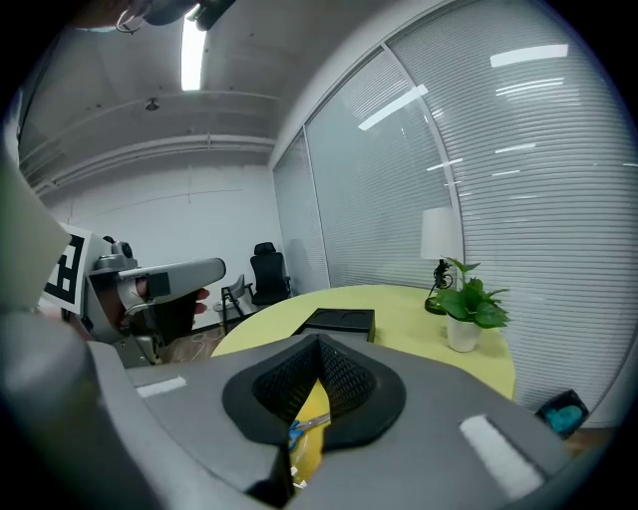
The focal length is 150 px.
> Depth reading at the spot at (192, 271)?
Estimated at 11.7 cm.
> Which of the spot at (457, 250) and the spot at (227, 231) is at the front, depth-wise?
The spot at (457, 250), by the look of it.
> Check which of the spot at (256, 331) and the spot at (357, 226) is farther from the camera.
It would be the spot at (357, 226).
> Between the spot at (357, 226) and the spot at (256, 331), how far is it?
Just about 90.5 cm.
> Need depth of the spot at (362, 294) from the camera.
Maybe 78.9 cm.
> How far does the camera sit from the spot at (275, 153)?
It's about 203.0 cm away.
